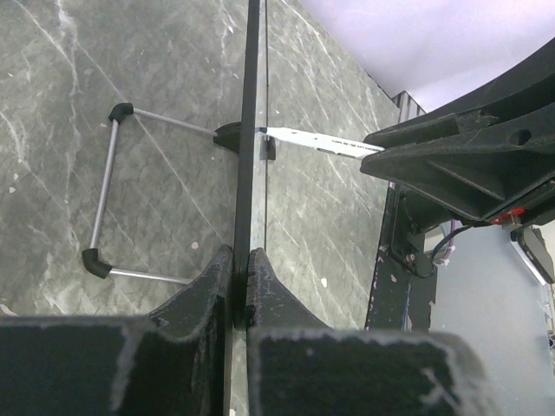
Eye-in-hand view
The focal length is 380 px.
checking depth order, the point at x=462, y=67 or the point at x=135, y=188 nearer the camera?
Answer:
The point at x=135, y=188.
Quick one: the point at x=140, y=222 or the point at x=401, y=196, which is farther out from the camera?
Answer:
The point at x=401, y=196.
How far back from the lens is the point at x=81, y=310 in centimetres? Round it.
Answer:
25 centimetres.
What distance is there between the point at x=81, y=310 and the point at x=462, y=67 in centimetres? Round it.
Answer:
72 centimetres.
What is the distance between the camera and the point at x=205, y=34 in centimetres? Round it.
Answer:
44 centimetres.
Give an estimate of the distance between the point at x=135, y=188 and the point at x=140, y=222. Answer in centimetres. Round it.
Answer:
3 centimetres.
